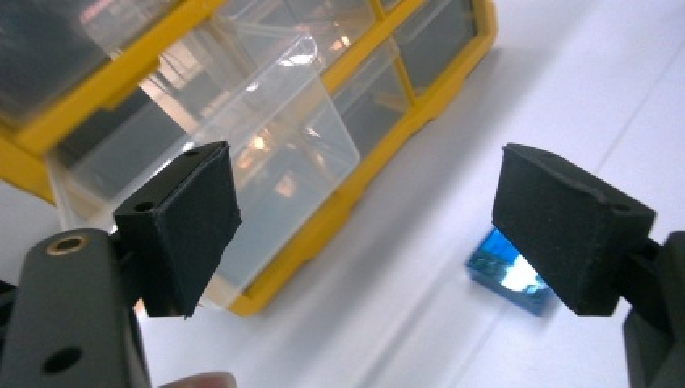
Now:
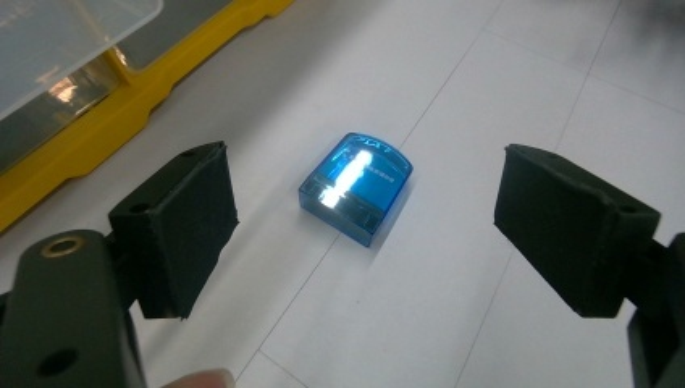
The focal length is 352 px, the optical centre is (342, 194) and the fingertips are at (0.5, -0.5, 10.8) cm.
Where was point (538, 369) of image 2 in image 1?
out of view
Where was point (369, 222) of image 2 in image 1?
[536, 293]
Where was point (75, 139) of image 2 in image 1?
[309, 234]
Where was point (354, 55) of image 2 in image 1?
[509, 138]
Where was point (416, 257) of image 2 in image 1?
[595, 329]
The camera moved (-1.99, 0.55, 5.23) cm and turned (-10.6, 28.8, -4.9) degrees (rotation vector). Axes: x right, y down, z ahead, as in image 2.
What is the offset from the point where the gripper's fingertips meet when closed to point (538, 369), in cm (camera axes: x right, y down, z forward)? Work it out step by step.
Match in image 1: out of view, so can't triangulate
Depth ≈ 17.9 cm
Right of the camera ≈ 10.1 cm
Down from the camera ≈ 9.0 cm
Offset = (right, down, depth) − fingertips = (10.1, 9.0, 17.9) − (0.5, -0.5, 10.8) = (9.6, 9.5, 7.1) cm
Would the fingertips close on that exact spot? no
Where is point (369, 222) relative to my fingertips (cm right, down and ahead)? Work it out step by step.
Match in image 1: (536, 293)
Lens distortion: small
Corrected for the turn = (536, 293) rotated by (10.6, -28.8, 4.9) degrees = (334, 224)
Shift in x = 334 − 369 = -35 px
Pixels from centre = 334 − 342 = -8 px
Depth = (focal length × move right − pixels from centre × move ahead) / shift = (352 × (-1.99) − (-8) × 5.23) / (-35) = (-700.48 − (-41.84)) / (-35) = -658.64 / (-35) = 18.8 cm
Right of the camera = (x − centre x) × depth / focal length = (369 − 342) × 18.8 / 352 = 1.4 cm
Down from the camera = (y − centre y) × depth / focal length = (222 − 194) × 18.8 / 352 = 1.5 cm
Offset = (right, down, depth) − fingertips = (1.4, 1.5, 18.8) − (0.5, -0.5, 10.8) = (0.9, 2.0, 8.0) cm
Would the fingertips close on that exact spot? no
